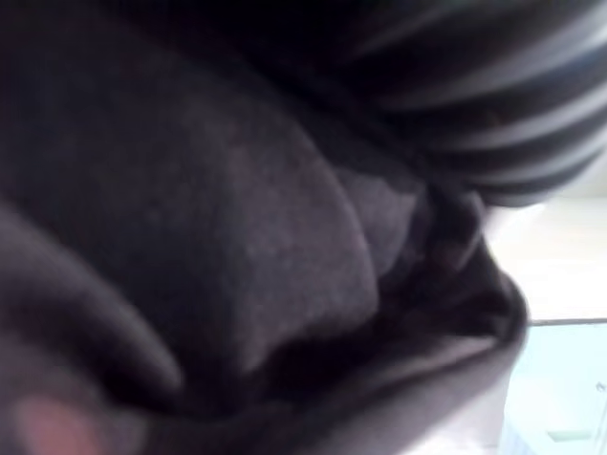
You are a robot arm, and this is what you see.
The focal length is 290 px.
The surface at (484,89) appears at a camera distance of 4.9 cm.
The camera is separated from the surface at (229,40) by 5.3 cm.
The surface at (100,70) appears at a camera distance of 4.9 cm.
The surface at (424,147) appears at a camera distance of 6.0 cm.
